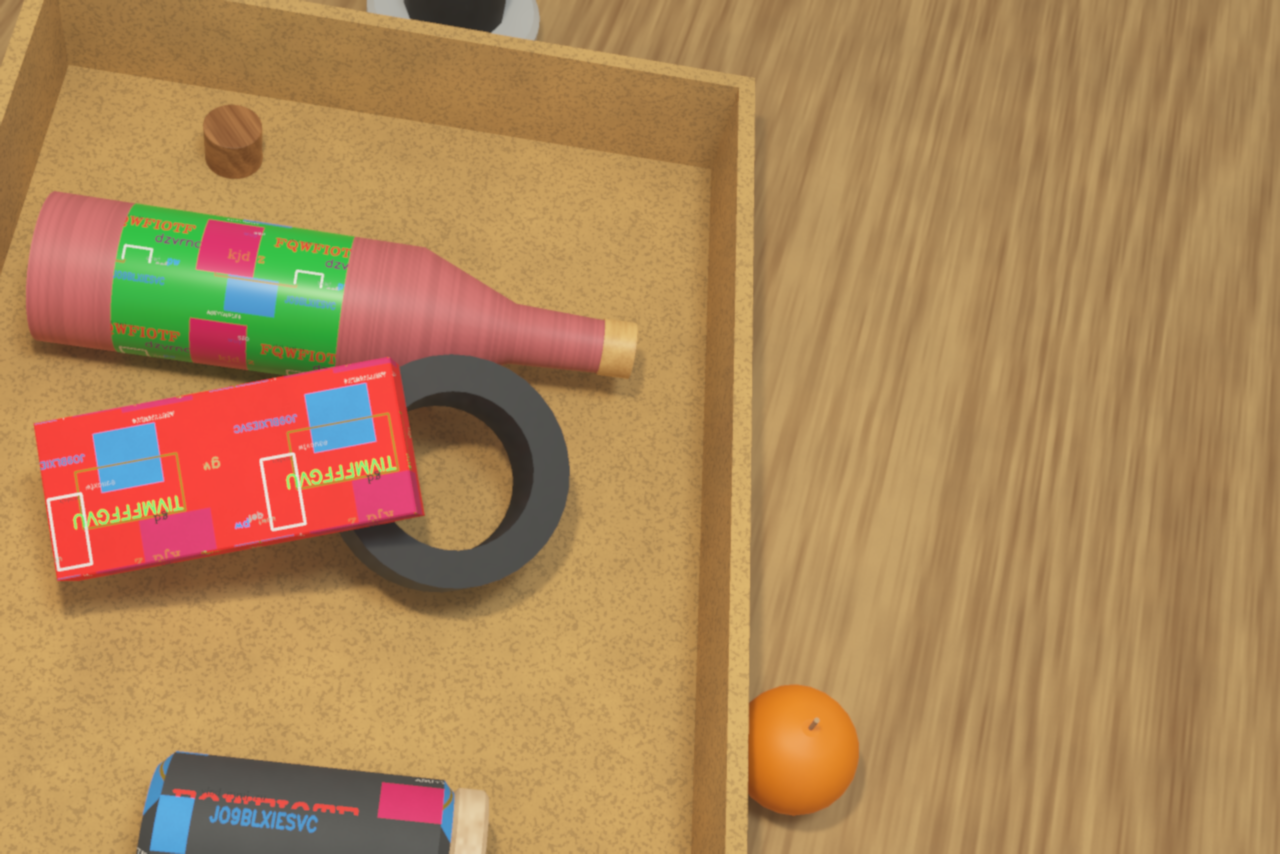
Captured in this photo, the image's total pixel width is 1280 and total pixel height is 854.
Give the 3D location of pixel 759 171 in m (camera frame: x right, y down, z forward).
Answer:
(0.074, -0.158, 0.989)

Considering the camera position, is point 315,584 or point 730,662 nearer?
point 730,662

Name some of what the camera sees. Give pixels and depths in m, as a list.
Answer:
- box (228, 469): 0.717 m

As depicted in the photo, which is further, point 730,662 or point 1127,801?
point 1127,801

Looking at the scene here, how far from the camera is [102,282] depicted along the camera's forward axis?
77.8cm

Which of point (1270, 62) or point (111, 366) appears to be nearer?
point (111, 366)

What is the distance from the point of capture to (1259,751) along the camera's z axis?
84.2 cm

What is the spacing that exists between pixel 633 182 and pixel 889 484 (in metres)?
0.240

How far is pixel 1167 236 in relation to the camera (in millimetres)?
1025

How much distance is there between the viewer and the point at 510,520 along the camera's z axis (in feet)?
2.579

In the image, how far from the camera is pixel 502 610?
800 mm

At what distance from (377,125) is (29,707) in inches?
15.54

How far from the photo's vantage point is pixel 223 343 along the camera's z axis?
79.6 centimetres

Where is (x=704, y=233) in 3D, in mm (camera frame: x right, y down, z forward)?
(38, -115, 951)

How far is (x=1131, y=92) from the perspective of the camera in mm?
1090

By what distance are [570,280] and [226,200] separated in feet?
0.649

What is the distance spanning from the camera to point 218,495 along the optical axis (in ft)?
2.348

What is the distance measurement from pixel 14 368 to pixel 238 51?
225mm
